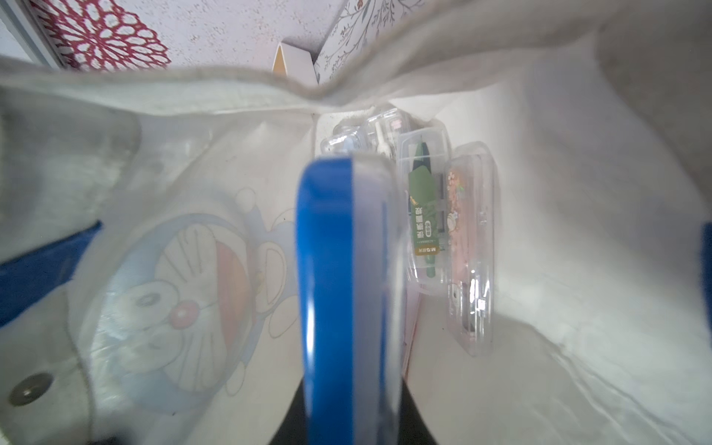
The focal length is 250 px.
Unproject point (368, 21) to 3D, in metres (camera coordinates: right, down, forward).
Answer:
(0.021, -0.250, 0.338)

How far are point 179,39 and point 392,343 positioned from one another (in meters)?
0.610

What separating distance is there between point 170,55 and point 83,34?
0.120 meters

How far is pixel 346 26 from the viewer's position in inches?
15.17

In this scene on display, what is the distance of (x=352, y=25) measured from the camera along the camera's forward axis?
37.1 centimetres

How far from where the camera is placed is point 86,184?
0.078 m

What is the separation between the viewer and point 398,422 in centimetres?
6.2

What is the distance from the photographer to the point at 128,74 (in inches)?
2.50

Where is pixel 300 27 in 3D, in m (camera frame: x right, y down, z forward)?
(-0.098, -0.330, 0.461)

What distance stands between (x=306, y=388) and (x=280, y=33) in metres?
0.562

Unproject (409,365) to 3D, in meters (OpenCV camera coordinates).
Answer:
(0.058, 0.141, 0.257)

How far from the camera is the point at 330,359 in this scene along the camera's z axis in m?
0.050

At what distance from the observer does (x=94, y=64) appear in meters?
0.476

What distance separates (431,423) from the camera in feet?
0.655

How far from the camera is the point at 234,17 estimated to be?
1.400 feet
